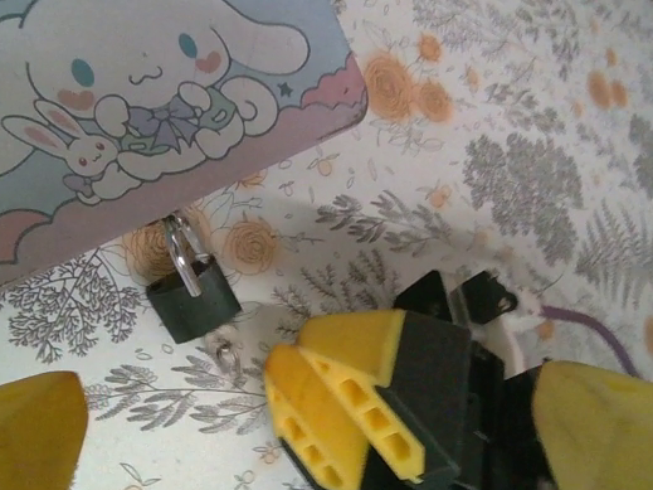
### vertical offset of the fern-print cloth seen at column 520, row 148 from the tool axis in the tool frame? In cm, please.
4.9 down

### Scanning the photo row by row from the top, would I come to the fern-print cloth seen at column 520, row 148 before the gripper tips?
yes

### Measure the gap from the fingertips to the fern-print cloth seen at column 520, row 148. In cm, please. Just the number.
34.5

